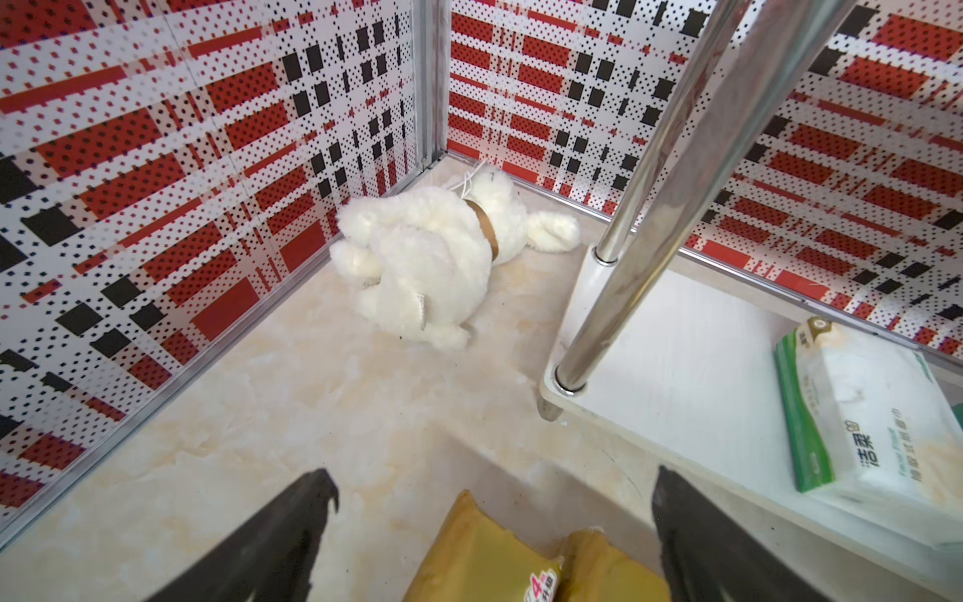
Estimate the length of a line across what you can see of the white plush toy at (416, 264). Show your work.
Actual span ~ 21.6 cm
Edges: (361, 315), (510, 180)
Span in the image = sqrt((510 - 361)**2 + (315 - 180)**2) = 201 px
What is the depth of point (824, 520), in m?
0.249
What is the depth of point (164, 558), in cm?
24.0
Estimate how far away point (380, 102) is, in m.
0.480
